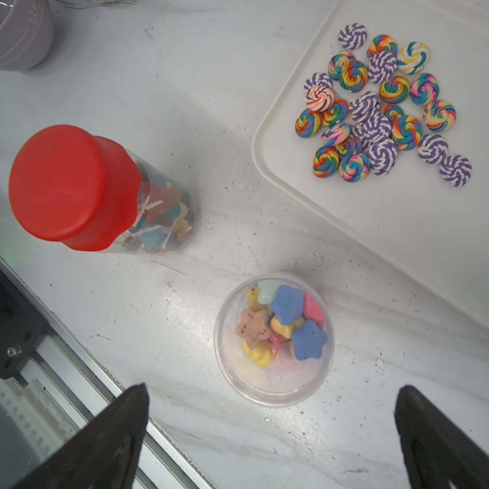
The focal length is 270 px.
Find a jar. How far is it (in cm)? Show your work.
Location: (93, 199)
Edge pixels: (86, 250), (119, 145)
Span in the image = √((119 − 86)² + (250 − 145)²) = 110 px
Real span ≈ 6.7 cm
Depth = focal length × real span / span in the image = 270 × 6.7 / 110 = 16.4 cm
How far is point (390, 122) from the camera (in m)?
0.247
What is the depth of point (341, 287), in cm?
25.6
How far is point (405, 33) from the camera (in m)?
0.262
